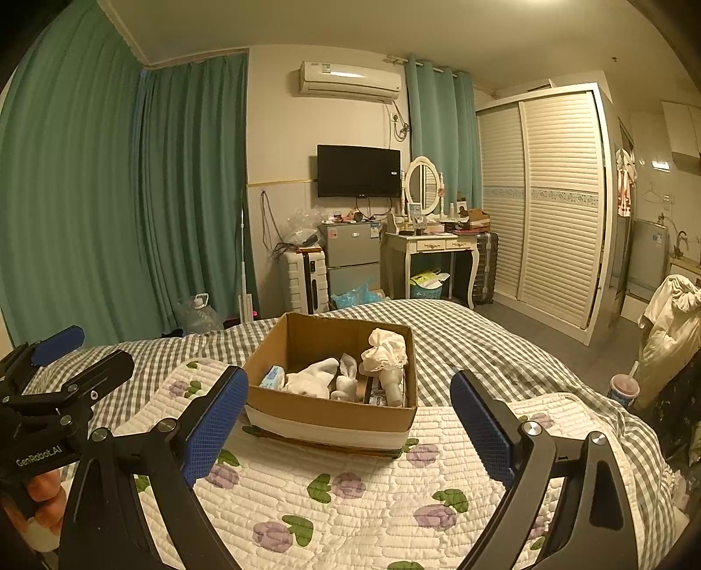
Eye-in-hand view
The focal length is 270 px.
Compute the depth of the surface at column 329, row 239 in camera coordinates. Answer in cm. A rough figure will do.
179 centimeters
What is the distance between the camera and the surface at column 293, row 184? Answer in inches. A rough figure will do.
77 inches
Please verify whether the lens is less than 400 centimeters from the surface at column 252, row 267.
yes
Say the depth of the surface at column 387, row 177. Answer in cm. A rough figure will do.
211 centimeters
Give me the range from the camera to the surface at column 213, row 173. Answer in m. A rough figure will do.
1.78 meters
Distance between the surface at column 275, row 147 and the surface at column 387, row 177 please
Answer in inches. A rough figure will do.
37 inches
